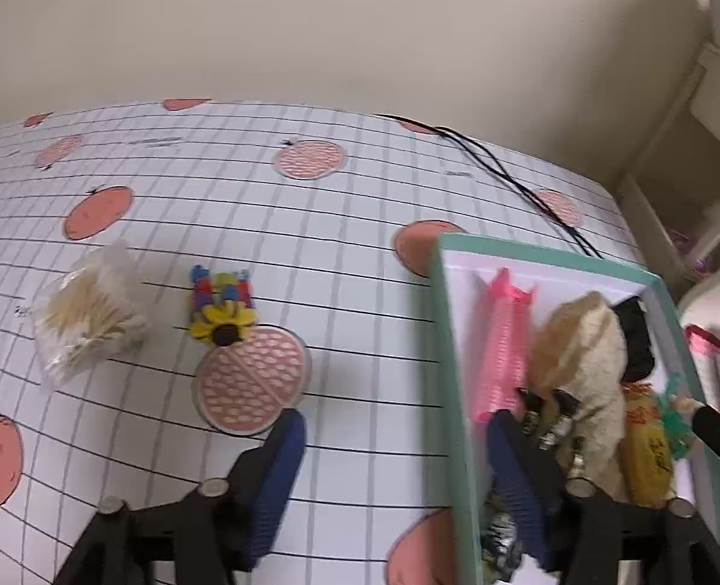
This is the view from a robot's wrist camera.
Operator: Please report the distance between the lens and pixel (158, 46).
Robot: approximately 377 mm
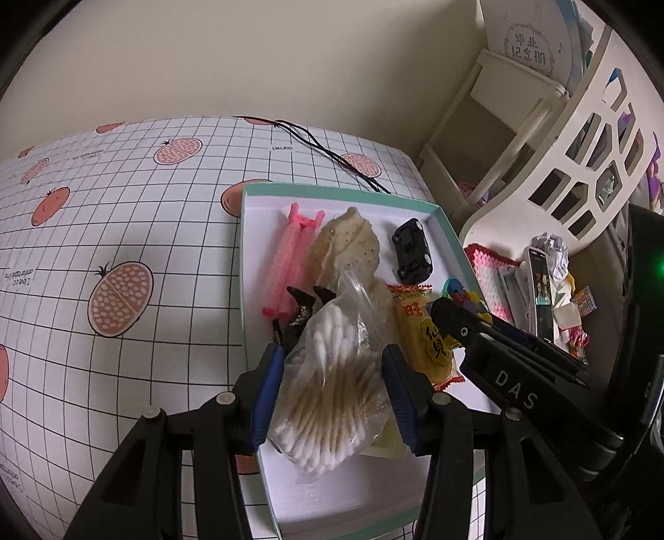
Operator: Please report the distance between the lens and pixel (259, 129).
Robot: approximately 326 mm
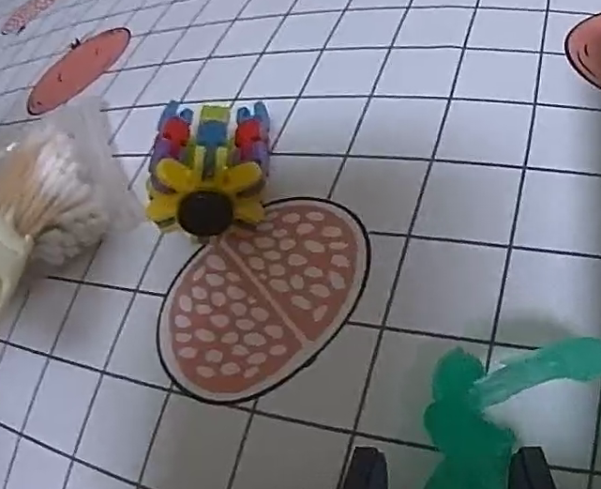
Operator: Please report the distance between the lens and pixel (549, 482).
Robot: approximately 93 mm
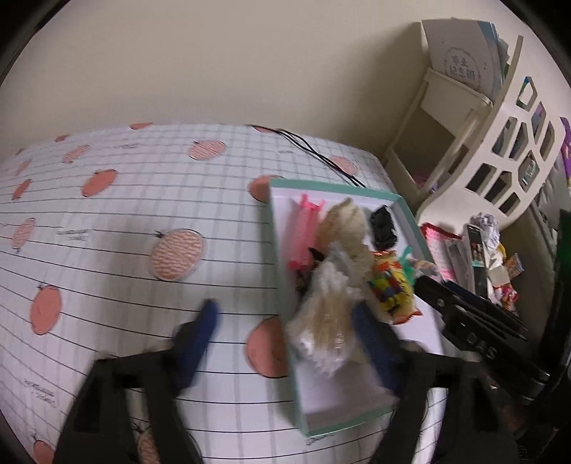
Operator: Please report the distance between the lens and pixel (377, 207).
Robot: approximately 344 mm
